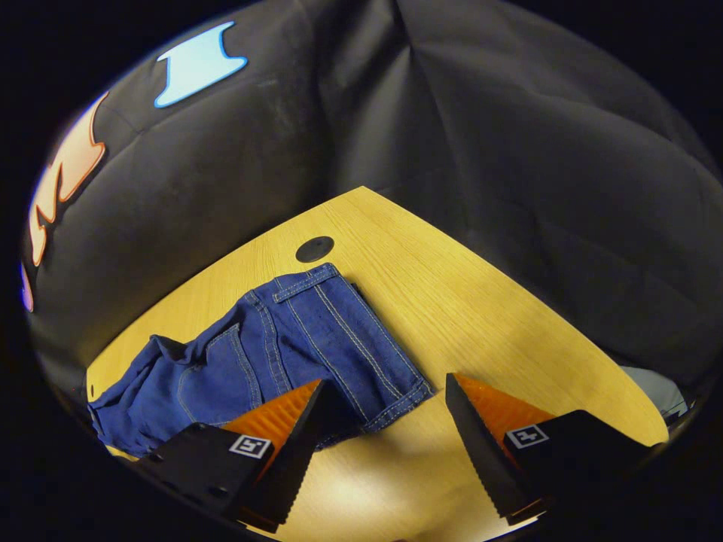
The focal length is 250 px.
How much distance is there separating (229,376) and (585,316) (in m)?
0.76

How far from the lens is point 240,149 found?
1.077 feet

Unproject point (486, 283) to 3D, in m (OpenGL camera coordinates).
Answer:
(0.121, -0.013, -0.211)

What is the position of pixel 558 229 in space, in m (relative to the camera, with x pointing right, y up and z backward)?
(0.445, 0.114, -0.411)

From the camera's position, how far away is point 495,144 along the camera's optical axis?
41.8 centimetres

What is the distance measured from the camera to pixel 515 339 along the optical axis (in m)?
0.16

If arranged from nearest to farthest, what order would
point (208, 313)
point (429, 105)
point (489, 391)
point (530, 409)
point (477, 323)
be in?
point (530, 409)
point (489, 391)
point (477, 323)
point (208, 313)
point (429, 105)

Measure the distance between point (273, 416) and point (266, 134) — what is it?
1.461ft

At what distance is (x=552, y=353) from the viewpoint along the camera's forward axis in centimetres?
13.8

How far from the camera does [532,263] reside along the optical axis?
0.52m

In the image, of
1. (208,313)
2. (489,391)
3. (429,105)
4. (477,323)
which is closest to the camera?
(489,391)

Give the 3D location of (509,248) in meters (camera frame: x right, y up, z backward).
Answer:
(0.393, 0.073, -0.559)

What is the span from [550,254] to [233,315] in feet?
2.13

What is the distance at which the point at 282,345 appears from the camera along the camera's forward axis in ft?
0.62

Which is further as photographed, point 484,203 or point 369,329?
point 484,203

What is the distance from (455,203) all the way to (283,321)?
591 mm

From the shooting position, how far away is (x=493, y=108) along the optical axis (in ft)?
1.15

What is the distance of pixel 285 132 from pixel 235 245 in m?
0.26

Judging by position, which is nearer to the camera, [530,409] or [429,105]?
[530,409]

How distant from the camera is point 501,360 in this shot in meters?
0.15

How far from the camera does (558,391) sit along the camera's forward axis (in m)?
0.11

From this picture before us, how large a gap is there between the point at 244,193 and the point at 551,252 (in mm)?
686

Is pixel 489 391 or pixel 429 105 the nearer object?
pixel 489 391
